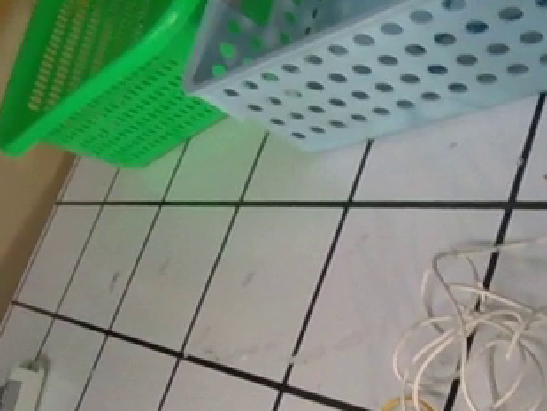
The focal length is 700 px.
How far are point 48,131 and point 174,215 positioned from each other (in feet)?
0.320

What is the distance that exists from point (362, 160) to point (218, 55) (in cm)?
9.3

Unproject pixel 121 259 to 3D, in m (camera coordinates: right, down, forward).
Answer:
(-0.113, 0.042, 0.537)

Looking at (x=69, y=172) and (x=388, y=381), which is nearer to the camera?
(x=388, y=381)

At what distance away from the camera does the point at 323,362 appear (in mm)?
327

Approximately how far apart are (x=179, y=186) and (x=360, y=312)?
229mm

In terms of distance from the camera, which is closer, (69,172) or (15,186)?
(69,172)

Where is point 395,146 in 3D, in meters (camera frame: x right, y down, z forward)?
(0.063, -0.030, 0.359)

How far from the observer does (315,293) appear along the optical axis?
0.353 m

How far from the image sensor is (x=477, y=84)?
302mm

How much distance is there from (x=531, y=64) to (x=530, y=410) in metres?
0.138

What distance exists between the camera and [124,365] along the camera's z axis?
46.3 centimetres

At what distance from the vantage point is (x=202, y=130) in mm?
520

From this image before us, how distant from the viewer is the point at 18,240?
746 millimetres

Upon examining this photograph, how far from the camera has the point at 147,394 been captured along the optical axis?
16.86 inches

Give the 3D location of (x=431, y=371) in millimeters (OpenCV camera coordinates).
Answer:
(65, 68, 278)

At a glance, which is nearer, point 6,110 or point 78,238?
point 6,110

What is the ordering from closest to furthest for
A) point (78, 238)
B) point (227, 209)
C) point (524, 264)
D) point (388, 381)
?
point (524, 264) < point (388, 381) < point (227, 209) < point (78, 238)

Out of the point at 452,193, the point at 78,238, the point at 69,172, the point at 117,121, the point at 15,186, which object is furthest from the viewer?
the point at 15,186

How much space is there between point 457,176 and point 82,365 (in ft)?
1.046

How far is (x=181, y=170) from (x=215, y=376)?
0.186 meters

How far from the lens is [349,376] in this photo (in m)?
0.311

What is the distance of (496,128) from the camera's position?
1.025ft
